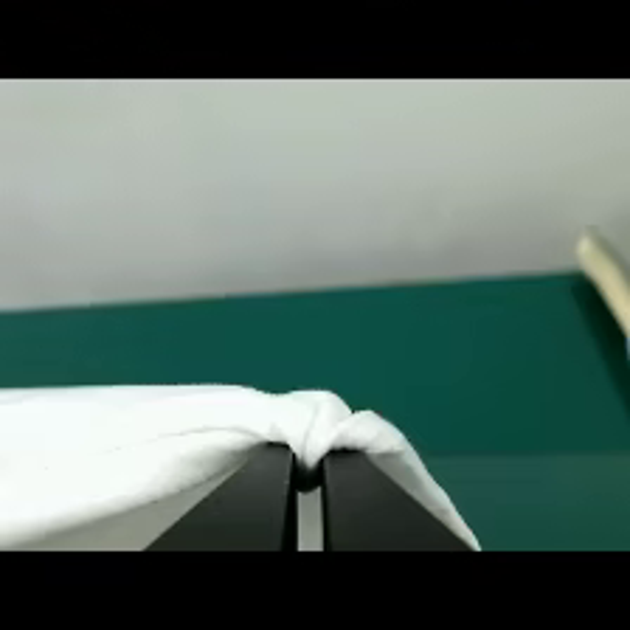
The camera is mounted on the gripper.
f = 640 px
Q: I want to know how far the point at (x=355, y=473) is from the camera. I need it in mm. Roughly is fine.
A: 138
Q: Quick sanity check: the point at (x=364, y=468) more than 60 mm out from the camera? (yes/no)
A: Yes
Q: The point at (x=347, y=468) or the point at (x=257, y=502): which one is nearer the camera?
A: point at (x=257, y=502)
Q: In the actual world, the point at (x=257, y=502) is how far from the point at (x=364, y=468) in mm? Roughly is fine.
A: 30
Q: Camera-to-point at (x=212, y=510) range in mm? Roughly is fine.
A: 118
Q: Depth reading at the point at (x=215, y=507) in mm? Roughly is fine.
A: 119
